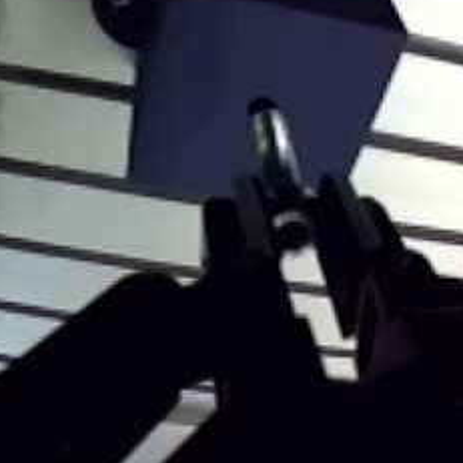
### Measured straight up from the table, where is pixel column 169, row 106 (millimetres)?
72

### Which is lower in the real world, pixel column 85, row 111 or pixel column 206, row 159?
pixel column 85, row 111

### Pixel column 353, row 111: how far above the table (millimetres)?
71

